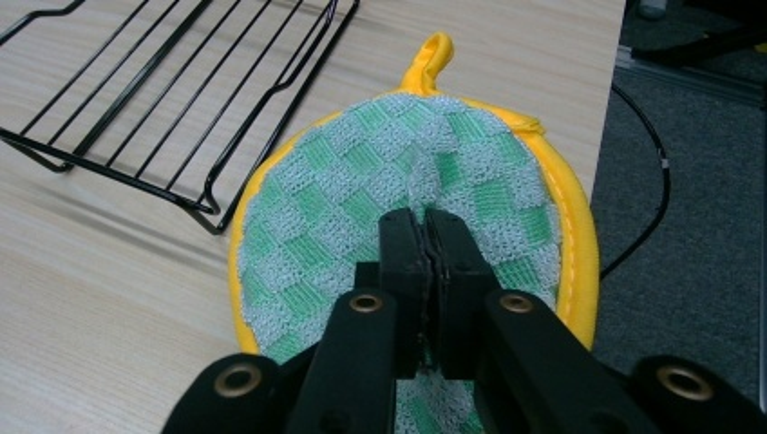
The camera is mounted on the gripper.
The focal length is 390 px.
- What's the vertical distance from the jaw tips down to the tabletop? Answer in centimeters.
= 9.5
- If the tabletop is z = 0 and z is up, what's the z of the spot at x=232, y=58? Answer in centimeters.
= 0.0
